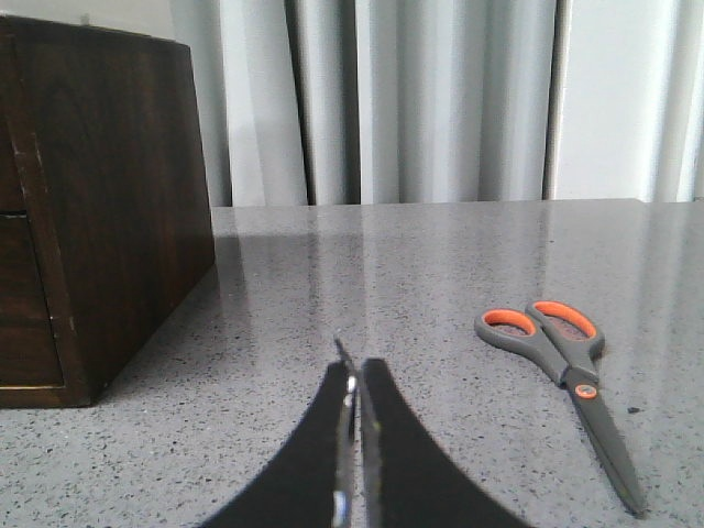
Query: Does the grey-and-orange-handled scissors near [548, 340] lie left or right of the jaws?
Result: right
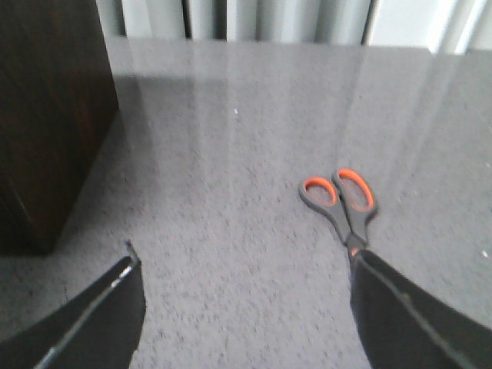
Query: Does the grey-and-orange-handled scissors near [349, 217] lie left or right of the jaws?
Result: right
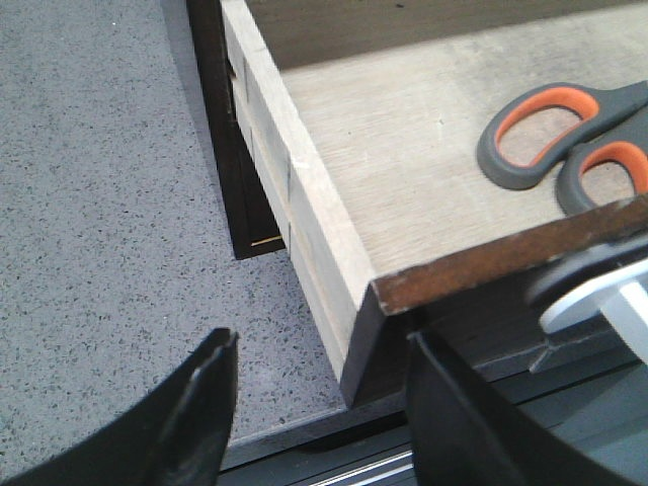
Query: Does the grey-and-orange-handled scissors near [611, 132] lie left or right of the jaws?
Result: right
